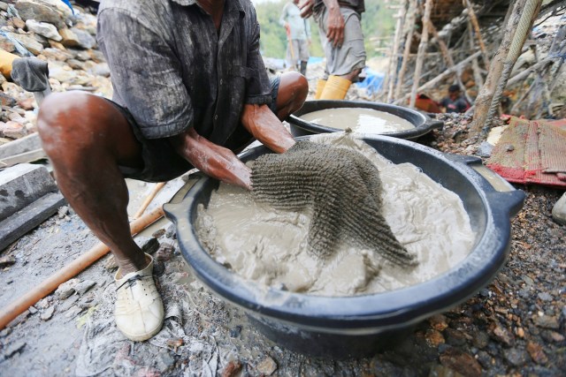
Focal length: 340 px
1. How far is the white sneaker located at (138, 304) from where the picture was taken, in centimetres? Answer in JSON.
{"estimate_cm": 75.0}
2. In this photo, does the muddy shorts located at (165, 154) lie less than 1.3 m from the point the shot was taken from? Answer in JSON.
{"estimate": true}
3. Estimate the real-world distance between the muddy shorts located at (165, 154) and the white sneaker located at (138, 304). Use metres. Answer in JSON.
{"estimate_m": 0.350}
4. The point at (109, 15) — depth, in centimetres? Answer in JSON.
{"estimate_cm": 65.7}
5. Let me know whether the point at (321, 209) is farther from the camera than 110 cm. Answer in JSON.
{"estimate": false}
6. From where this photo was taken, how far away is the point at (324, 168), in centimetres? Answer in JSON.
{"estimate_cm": 66.4}
